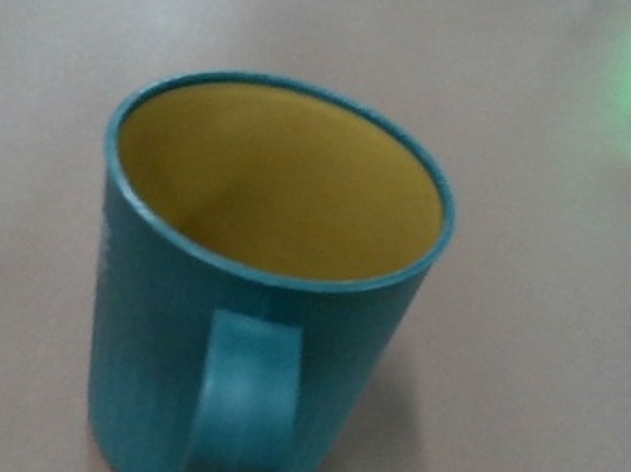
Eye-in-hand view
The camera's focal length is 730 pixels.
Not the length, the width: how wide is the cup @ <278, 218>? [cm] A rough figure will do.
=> 7 cm
